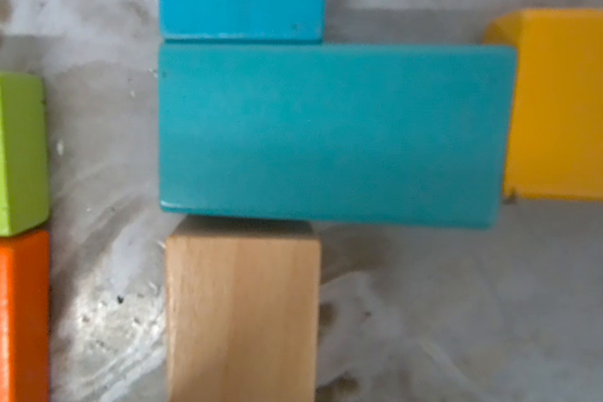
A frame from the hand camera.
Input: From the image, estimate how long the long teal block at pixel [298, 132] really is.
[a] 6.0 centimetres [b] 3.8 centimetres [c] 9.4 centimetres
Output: a
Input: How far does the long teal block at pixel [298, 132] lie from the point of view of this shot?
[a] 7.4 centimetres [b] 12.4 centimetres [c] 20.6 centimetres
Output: a
